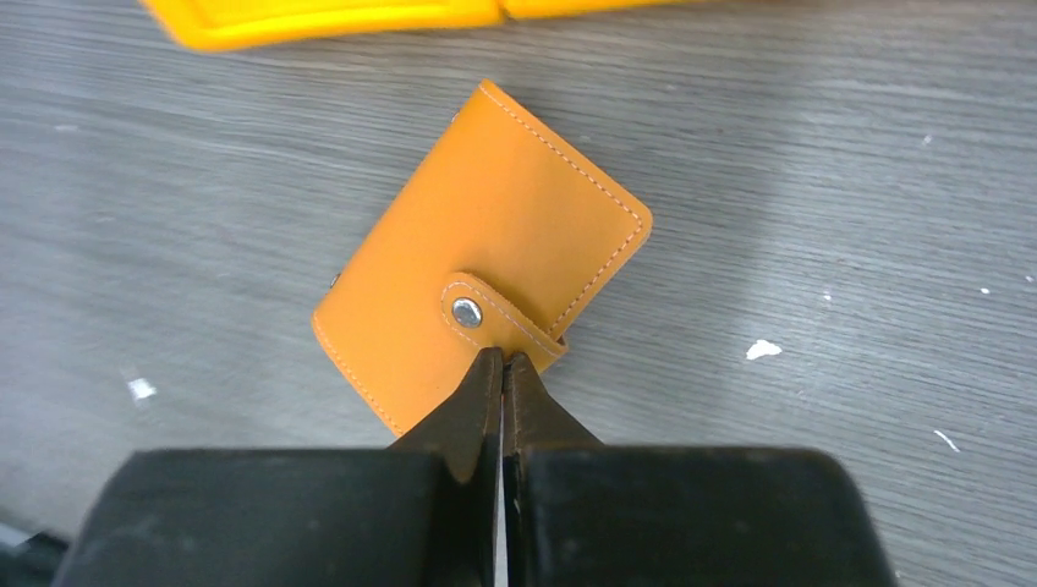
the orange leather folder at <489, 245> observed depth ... 15.2 centimeters
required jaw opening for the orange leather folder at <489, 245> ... 7.1 centimeters
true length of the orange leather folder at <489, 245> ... 10.2 centimeters
